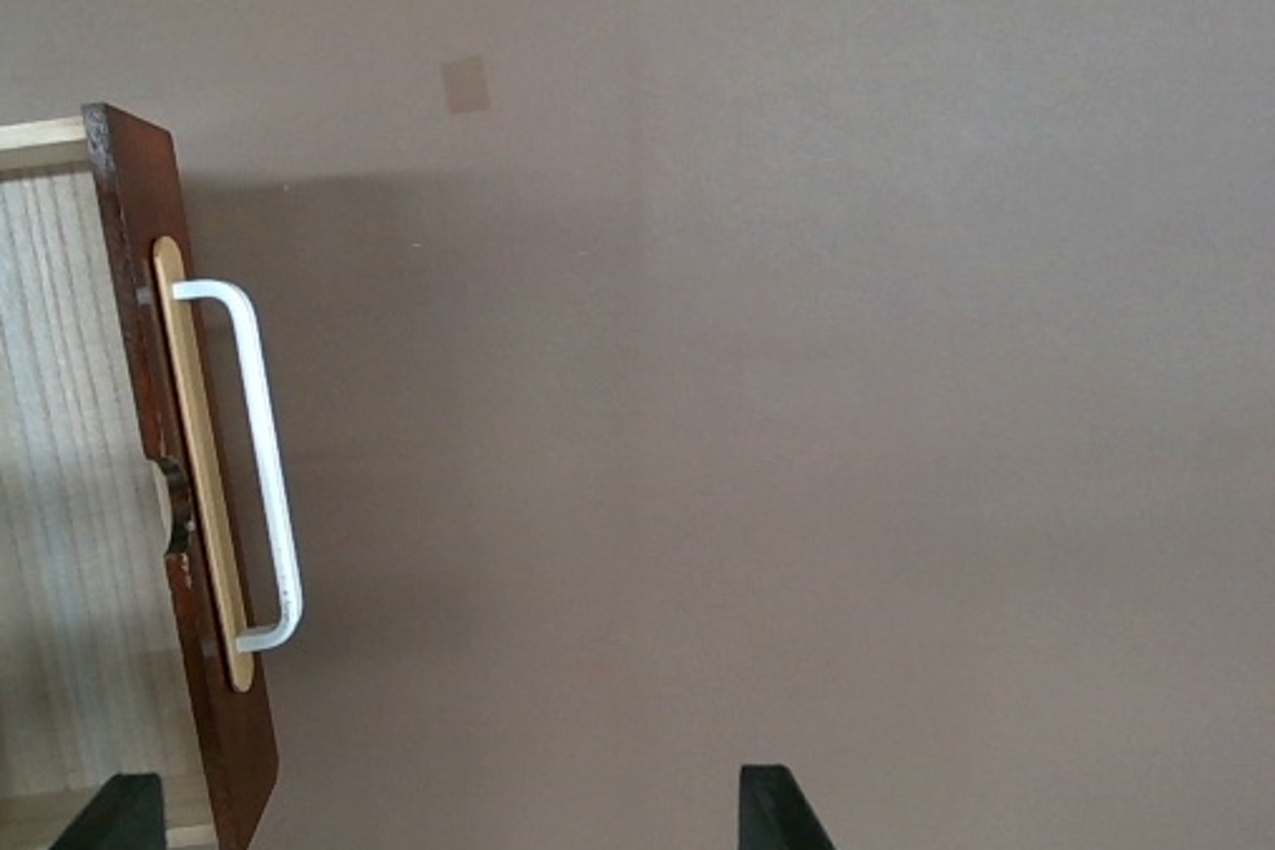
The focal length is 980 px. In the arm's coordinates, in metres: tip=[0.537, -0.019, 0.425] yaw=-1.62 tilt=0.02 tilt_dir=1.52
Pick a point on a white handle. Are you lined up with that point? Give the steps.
White handle: pixel (199, 287)
Going straight down, the gripper lands at: (504, 396)
Offset right in the picture ≈ -0.125 m
Offset up in the picture ≈ 0.069 m
Picture right, in the arm's axes = (cos(yaw), sin(yaw)) = (cos(-1.62), sin(-1.62)) = (-0.049, -0.999)
Picture up, in the arm's axes = (-sin(yaw), cos(yaw)) = (0.999, -0.049)
Move = offset right * picture right + offset up * picture up = -0.125 * (-0.049, -0.999) + 0.069 * (0.999, -0.049) = (0.075, 0.121) m
New position = tip + move = (0.537, -0.019) + (0.075, 0.121) = (0.612, 0.102) m
Length of the move = sqrt(0.075^2 + 0.121^2) = 0.142 m
Lined up (within 0.02 m)? 0.142 >= 0.02, so no
